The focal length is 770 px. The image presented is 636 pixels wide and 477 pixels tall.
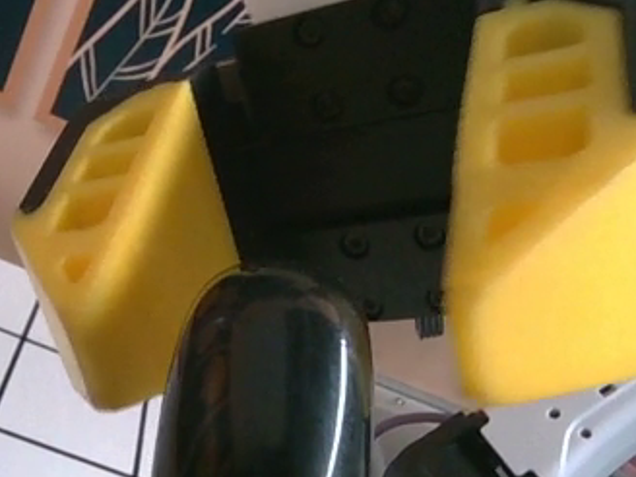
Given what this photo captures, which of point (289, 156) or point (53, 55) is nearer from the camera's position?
point (289, 156)

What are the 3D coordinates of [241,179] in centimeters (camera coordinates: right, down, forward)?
(-1.6, -1.2, 16.3)

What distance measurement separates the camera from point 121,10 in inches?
24.03

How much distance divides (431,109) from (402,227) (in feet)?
0.08

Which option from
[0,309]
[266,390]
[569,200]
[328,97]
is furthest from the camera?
[0,309]

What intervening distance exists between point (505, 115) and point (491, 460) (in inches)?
13.84

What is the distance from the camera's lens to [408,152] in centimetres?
16.1

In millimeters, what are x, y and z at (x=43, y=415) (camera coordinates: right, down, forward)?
(-181, 117, 485)

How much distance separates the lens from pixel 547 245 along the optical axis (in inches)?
3.39

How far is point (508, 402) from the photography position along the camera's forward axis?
0.291 feet

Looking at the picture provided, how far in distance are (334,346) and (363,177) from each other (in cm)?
9.8

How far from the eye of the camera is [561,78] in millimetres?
109

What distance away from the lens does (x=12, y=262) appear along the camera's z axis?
0.67 meters

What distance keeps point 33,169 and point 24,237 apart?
57.4 cm

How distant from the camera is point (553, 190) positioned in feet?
0.30

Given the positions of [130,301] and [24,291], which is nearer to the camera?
[130,301]

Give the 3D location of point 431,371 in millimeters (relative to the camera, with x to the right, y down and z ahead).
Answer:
(114, 136, 794)

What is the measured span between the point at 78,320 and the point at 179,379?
0.115 feet

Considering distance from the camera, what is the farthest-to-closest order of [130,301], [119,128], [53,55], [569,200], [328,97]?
1. [53,55]
2. [328,97]
3. [119,128]
4. [130,301]
5. [569,200]

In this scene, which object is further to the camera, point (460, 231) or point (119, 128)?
point (119, 128)

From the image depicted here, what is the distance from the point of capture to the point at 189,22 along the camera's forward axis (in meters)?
0.62

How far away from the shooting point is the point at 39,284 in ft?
0.36

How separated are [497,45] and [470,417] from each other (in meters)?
0.35
